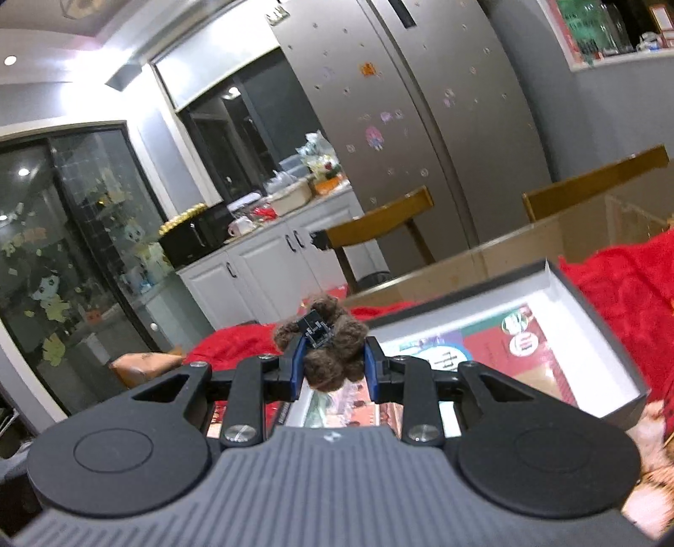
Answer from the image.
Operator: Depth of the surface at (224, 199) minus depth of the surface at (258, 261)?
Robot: approximately 0.40 m
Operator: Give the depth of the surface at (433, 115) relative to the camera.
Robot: approximately 1.18 m
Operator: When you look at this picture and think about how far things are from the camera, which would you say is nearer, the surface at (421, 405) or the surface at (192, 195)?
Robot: the surface at (421, 405)
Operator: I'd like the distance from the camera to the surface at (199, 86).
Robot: approximately 1.94 m
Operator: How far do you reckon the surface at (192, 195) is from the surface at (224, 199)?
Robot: approximately 0.26 m
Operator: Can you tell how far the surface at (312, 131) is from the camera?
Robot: approximately 2.02 m
